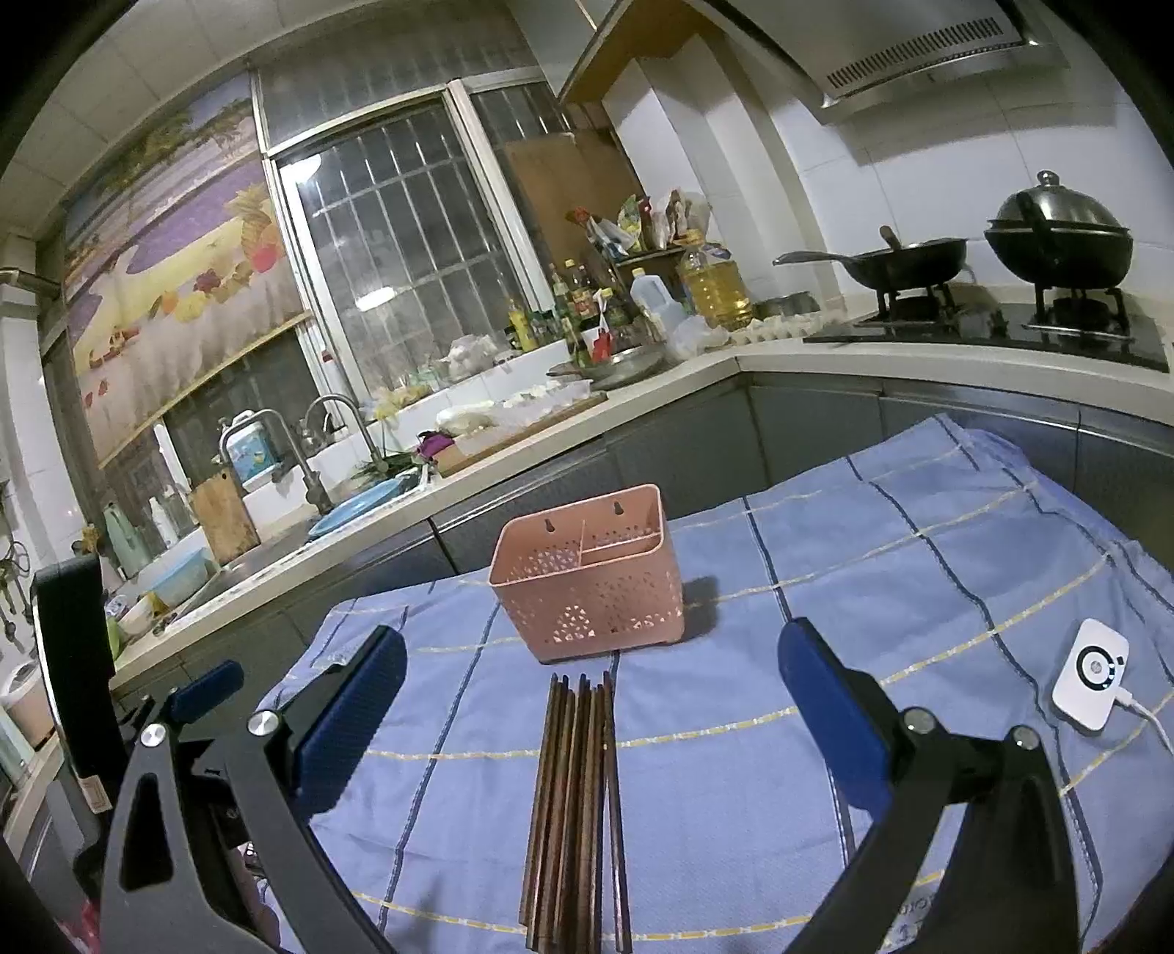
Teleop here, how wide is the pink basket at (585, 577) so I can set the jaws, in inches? 6.3 inches
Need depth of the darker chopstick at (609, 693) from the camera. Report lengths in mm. 363 millimeters
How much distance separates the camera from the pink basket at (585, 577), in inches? 14.7 inches
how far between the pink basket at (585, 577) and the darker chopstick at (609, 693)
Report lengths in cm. 10.4 centimeters
